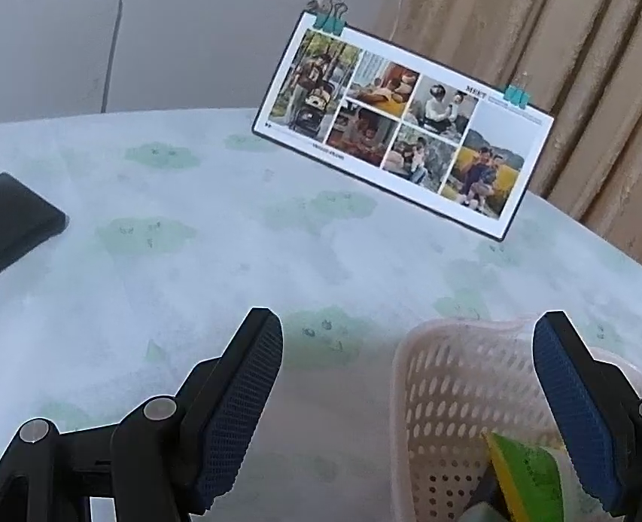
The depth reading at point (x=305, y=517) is 182 mm.
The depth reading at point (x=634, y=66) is 673 mm.
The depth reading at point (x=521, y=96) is 412 mm.
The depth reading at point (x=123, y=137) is 383 mm.
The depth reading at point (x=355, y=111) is 454 mm.
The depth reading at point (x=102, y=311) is 236 mm.
